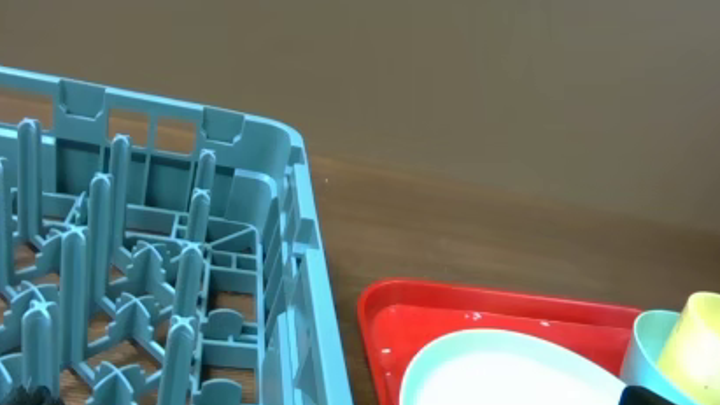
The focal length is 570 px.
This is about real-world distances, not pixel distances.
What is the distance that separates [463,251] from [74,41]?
421mm

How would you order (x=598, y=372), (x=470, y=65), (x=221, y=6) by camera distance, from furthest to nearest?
1. (x=470, y=65)
2. (x=221, y=6)
3. (x=598, y=372)

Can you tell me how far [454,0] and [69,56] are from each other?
38.2 cm

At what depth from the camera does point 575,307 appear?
47.0 centimetres

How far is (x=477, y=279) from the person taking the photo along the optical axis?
495mm

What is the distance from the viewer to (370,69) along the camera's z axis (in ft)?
1.947

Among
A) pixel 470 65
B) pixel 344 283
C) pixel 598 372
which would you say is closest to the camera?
pixel 598 372

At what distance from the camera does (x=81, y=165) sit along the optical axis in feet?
1.275

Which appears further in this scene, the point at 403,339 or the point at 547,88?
the point at 547,88

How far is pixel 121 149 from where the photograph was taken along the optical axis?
0.350 metres

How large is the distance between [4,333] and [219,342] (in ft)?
0.358

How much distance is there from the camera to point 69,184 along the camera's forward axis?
0.394 metres

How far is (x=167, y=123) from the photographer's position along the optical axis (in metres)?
0.405

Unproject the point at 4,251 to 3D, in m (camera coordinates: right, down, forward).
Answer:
(-0.197, 0.027, 0.306)

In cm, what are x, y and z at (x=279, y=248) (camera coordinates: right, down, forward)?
(-4.9, 2.8, 34.5)

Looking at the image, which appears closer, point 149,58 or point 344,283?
point 344,283

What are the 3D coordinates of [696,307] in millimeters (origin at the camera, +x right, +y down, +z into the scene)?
(211, 66, 361)

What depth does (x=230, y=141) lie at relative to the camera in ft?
1.324

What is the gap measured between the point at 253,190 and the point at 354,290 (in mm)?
107

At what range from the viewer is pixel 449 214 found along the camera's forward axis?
59.1 cm

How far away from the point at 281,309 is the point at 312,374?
0.082 m

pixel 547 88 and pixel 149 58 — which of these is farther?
pixel 547 88

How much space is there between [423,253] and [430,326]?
0.349ft
